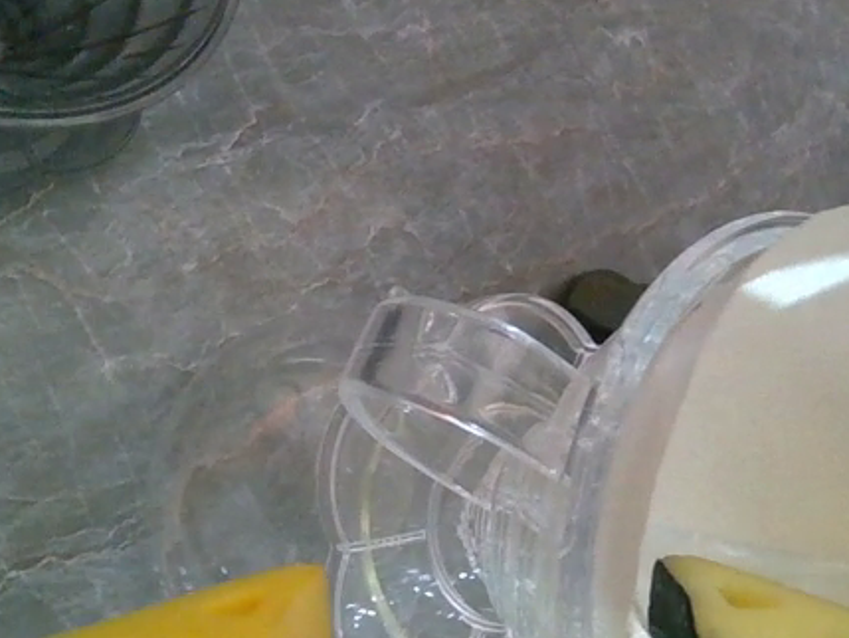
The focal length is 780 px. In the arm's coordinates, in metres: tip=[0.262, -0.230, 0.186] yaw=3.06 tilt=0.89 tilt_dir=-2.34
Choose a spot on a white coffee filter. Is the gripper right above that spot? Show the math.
White coffee filter: at (848, 430)
Spot straight below the gripper: (134, 524)
Gap right in the picture ≈ 0.107 m
Gap up in the picture ≈ 0.023 m
Picture right, in the arm's axes = (cos(yaw), sin(yaw)) = (cos(3.06), sin(3.06)) = (-0.997, 0.082)
Picture up, in the arm's axes = (-sin(yaw), cos(yaw)) = (-0.082, -0.997)
Move = gap right × picture right + gap up × picture up = 0.107 × (-0.997, 0.082) + 0.023 × (-0.082, -0.997) = (-0.109, -0.014) m
New position = tip + move = (0.262, -0.230) + (-0.109, -0.014) = (0.153, -0.244) m
Length of the move = √((-0.109)² + (-0.014)²) = 0.110 m
Lined up (within 0.02 m)? 0.110 ≥ 0.02, so no
